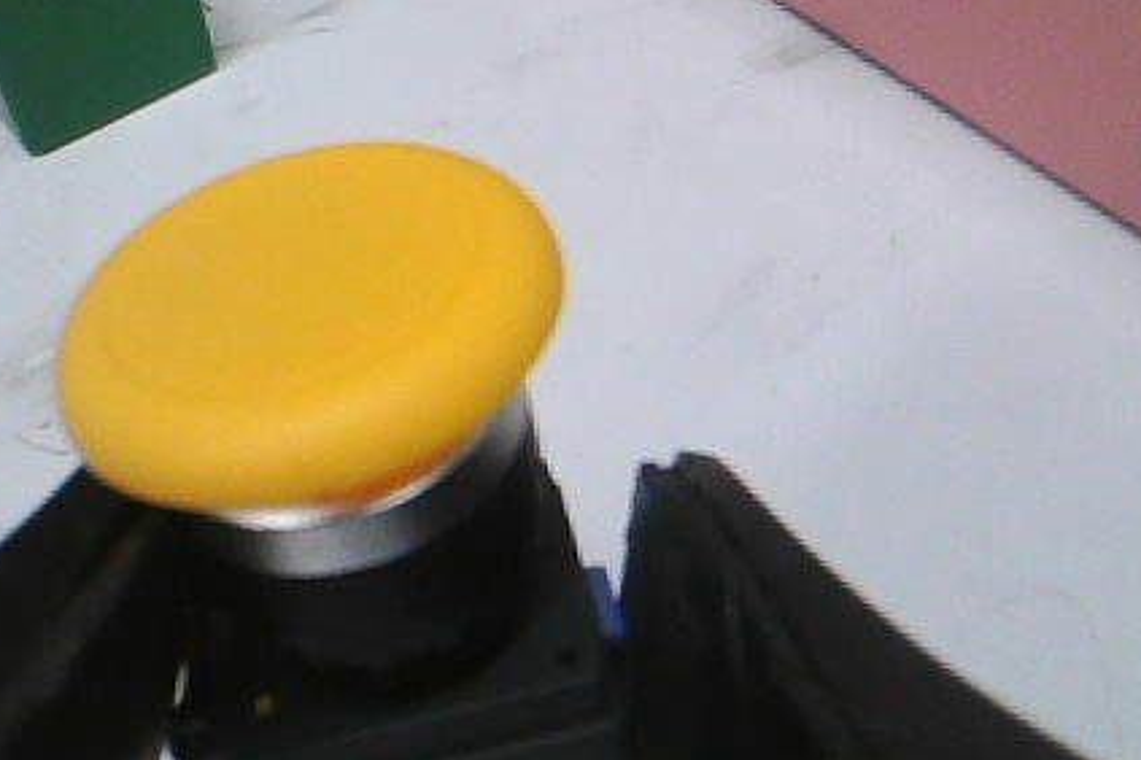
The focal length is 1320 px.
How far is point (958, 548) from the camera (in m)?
0.223
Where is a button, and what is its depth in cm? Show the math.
Pixel: (308, 332)
Edge pixels: (67, 332), (555, 319)
Apparent size = √((555 - 67)² + (332 - 319)²) = 488 px
True size ≈ 3.7 cm
Distance from the camera = focal length · true size / apparent size = 1320 · 3.7 / 488 = 10.0 cm
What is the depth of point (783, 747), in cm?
8.4
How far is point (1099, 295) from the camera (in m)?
0.255
